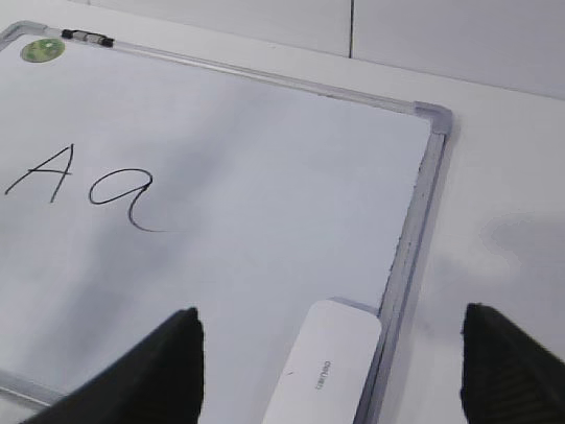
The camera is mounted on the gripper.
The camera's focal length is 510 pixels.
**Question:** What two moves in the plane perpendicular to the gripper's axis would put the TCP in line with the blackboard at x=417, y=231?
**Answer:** right 91 mm, down 137 mm

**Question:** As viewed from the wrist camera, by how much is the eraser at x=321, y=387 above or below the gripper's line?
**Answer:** down 190 mm

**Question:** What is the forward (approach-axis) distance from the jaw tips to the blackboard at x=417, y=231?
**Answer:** 361 mm

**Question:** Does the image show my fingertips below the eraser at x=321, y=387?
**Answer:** no

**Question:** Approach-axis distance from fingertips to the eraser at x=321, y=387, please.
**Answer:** 199 mm

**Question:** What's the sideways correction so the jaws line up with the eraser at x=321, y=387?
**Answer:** left 5 mm

